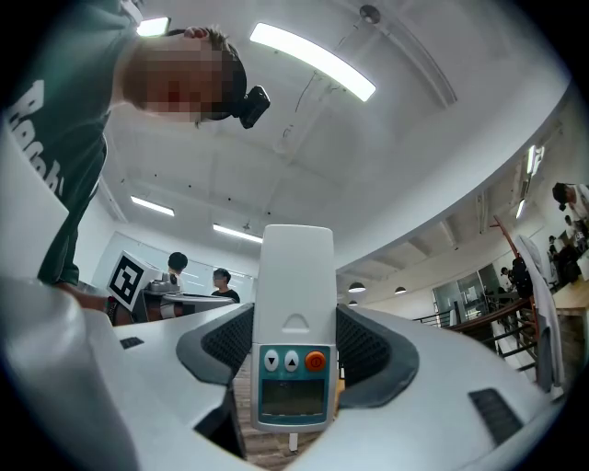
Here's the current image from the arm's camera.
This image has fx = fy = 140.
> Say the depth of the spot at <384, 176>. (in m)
approximately 2.100 m
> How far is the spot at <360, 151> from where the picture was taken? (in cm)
approximately 224.7 cm
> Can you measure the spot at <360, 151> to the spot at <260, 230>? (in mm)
approximately 3344 mm
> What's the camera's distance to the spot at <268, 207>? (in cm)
approximately 365.1 cm
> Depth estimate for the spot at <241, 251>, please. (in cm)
approximately 424.3 cm
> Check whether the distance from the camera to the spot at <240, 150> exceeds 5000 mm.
no
